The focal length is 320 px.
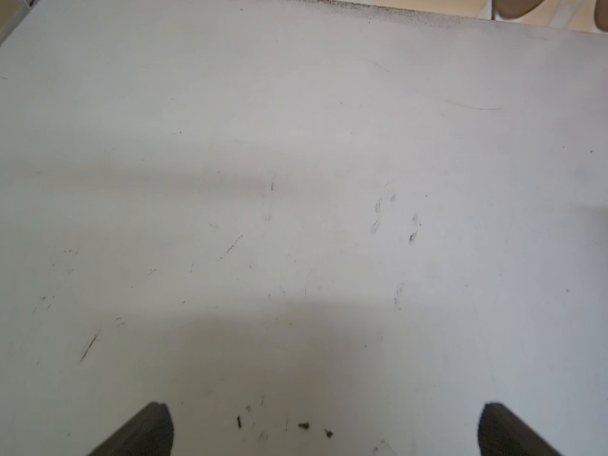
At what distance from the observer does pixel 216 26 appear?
0.32 meters

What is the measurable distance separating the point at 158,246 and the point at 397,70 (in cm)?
24.8

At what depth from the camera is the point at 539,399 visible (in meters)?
0.15

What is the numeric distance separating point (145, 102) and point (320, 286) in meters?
0.19

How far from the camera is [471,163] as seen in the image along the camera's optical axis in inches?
9.22

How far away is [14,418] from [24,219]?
0.10 meters

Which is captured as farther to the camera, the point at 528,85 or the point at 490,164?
the point at 528,85

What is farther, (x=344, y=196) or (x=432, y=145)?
(x=432, y=145)

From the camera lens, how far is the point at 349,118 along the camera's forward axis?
254mm

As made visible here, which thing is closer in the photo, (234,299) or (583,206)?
(234,299)

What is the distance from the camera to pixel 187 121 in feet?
0.80

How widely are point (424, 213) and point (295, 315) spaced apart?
0.355ft

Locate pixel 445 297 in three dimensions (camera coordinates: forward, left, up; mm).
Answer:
(178, -84, -38)

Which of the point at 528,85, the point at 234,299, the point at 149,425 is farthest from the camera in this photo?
the point at 528,85

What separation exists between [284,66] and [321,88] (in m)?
0.04

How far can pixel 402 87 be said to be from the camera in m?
0.28

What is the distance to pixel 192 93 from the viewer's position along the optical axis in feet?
0.86

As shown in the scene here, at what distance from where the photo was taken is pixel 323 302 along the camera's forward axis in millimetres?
175

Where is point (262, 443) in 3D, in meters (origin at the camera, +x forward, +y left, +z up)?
(0.141, 0.018, -0.092)

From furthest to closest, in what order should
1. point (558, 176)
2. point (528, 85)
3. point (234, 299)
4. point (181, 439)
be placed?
point (528, 85) → point (558, 176) → point (234, 299) → point (181, 439)

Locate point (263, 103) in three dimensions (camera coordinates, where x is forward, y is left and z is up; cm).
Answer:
(26.0, 3.1, 9.3)

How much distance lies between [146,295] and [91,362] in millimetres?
37

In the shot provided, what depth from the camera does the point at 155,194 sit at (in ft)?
0.69
